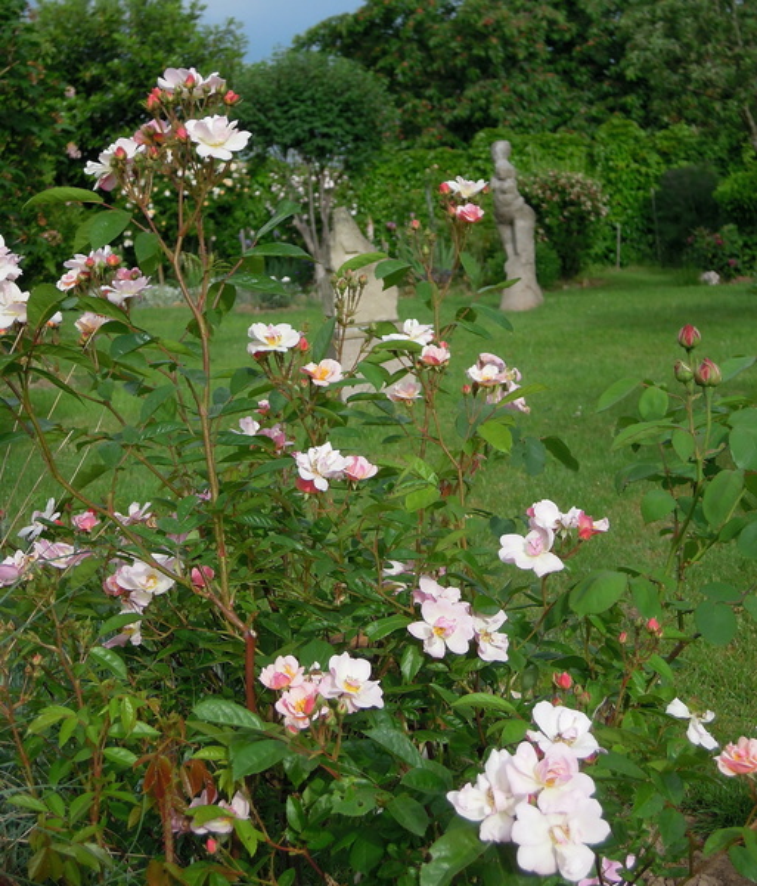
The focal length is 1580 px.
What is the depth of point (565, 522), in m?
1.542
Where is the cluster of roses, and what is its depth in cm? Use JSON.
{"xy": [540, 796], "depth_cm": 139.4}
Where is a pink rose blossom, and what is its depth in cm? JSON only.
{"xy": [443, 628], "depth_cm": 152.0}
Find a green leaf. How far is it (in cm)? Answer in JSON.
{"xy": [62, 197], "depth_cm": 153.6}
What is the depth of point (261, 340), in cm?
156.5
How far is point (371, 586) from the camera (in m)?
1.564
